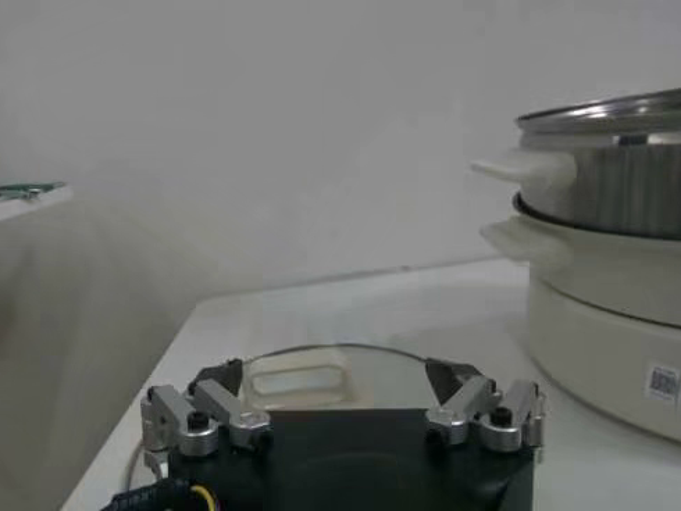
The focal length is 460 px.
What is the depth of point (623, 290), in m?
0.288
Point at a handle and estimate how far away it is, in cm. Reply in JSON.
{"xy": [539, 170], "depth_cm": 30.9}
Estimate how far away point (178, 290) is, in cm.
74.7
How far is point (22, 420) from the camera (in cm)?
84.0
